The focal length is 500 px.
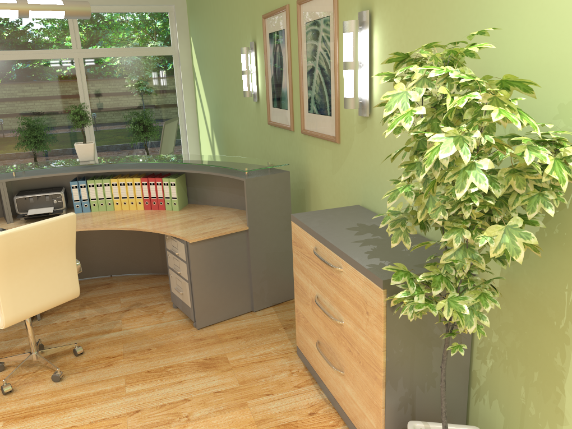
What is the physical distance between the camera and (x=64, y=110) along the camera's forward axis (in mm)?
8355

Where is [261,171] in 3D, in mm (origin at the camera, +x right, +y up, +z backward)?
(-190, 331, -3866)

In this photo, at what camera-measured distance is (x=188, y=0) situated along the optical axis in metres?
8.21

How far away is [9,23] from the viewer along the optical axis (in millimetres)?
7803

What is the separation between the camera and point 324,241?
102 inches

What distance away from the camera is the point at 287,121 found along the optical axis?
4320 mm

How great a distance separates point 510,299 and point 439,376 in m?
0.50

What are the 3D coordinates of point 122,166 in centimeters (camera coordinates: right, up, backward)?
(-145, 43, -440)

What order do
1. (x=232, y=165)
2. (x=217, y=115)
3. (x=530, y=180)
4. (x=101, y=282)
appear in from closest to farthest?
(x=530, y=180) < (x=232, y=165) < (x=101, y=282) < (x=217, y=115)

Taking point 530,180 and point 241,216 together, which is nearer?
point 530,180

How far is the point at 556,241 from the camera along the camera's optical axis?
1.77 m

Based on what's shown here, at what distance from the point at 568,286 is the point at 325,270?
118cm

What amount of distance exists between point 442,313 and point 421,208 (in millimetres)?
388

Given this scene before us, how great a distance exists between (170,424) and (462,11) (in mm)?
2490

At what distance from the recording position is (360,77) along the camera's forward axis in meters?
2.90

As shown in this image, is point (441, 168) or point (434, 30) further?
point (434, 30)

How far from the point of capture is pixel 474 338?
7.48 feet

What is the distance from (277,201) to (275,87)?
4.16ft

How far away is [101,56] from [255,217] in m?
6.01

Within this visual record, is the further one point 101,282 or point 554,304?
point 101,282

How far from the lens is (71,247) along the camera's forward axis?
308cm

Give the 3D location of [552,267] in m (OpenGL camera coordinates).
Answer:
(0.97, -0.19, -1.80)

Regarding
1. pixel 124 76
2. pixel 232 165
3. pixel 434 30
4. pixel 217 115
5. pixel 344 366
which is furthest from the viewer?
pixel 124 76
